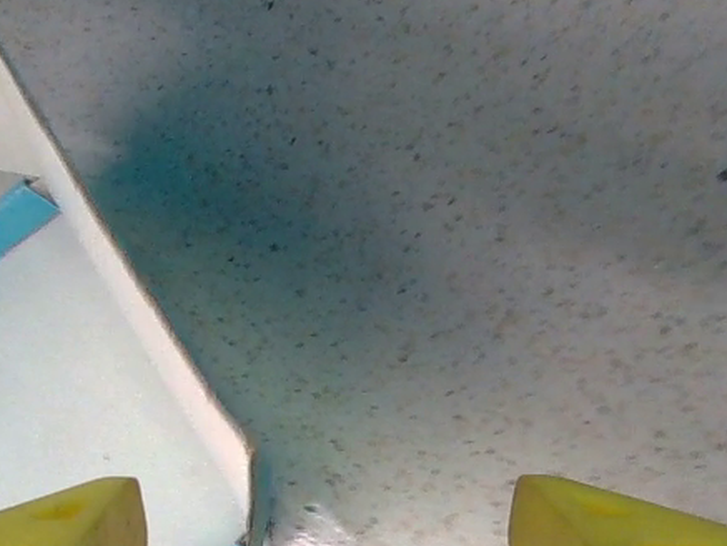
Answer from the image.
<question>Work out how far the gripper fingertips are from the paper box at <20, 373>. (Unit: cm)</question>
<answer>30.3 cm</answer>
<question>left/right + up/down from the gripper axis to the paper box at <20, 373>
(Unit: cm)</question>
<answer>16.2 cm to the left, then 13.3 cm down</answer>
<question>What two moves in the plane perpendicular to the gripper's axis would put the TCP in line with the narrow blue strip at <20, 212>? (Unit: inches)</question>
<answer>6.1 in to the left, then 1.9 in down</answer>
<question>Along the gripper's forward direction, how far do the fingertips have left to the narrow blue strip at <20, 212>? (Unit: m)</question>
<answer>0.243 m</answer>
